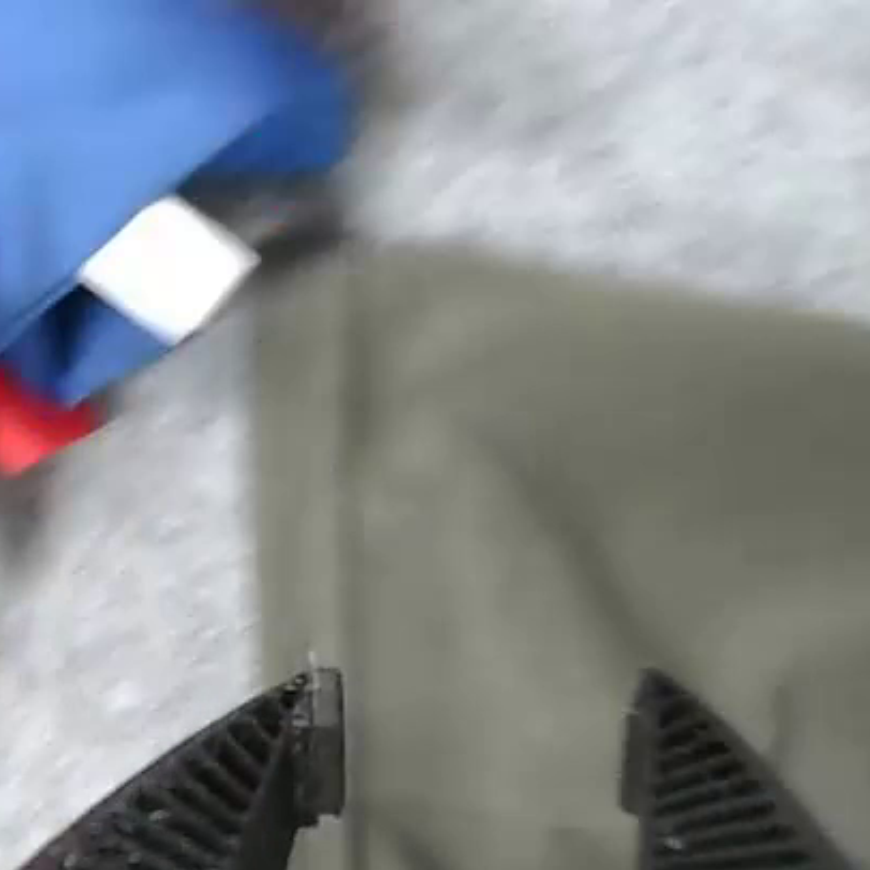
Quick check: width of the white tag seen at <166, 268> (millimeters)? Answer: 16mm.
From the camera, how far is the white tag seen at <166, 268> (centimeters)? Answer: 12.9cm.
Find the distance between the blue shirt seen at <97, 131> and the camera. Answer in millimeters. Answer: 120mm.
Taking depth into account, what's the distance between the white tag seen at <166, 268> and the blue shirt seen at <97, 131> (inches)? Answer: 0.7in.
